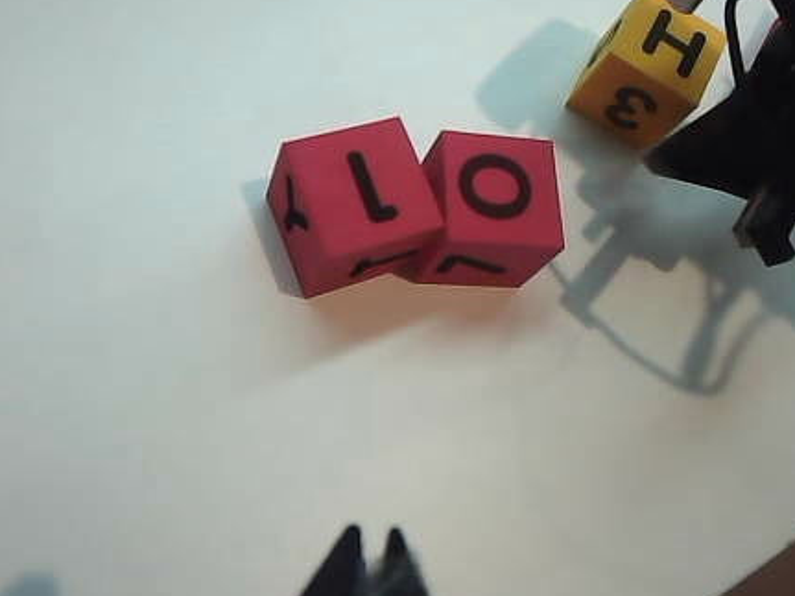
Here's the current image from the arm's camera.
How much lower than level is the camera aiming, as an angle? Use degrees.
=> 67
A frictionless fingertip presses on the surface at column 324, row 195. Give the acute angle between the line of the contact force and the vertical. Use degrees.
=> 1
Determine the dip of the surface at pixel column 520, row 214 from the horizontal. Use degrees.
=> 2
